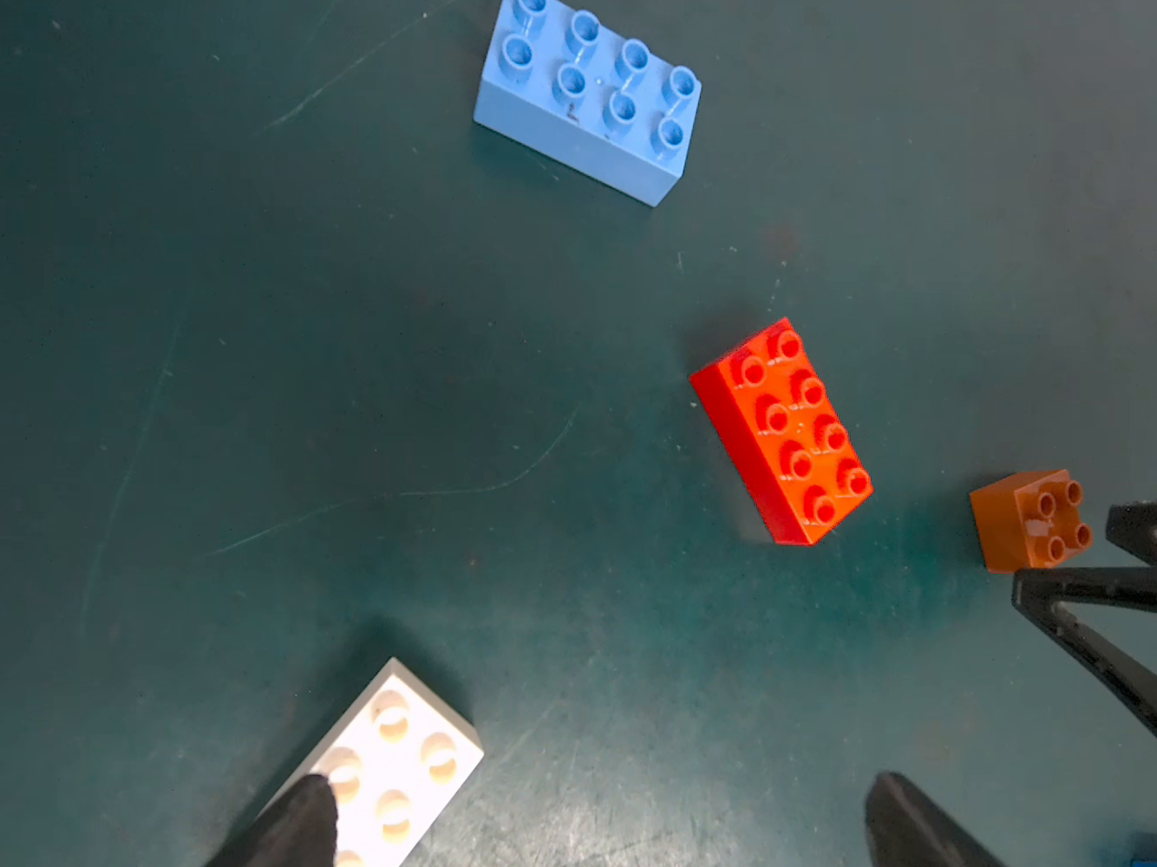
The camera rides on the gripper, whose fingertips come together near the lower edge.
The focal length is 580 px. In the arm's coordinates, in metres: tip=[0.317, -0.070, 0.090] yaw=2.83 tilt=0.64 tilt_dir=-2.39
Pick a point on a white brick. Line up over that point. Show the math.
White brick: at (397, 775)
Going straight down, the gripper lands at: (508, 700)
Gap right in the picture ~ -0.030 m
Gap up in the picture ~ -0.010 m
Picture right, in the arm's axes = (cos(yaw), sin(yaw)) = (cos(2.83), sin(2.83)) = (-0.952, 0.307)
Picture up, in the arm's axes = (-sin(yaw), cos(yaw)) = (-0.307, -0.952)
Move = gap right * picture right + gap up * picture up = -0.030 * (-0.952, 0.307) + (-0.010) * (-0.307, -0.952) = (0.032, 0.000) m
New position = tip + move = (0.317, -0.070) + (0.032, 0.000) = (0.349, -0.070) m
Length of the move = sqrt(0.032**2 + 0.000**2) = 0.032 m
Lined up before moving (within 0.02 m)? 0.032 >= 0.02, so no
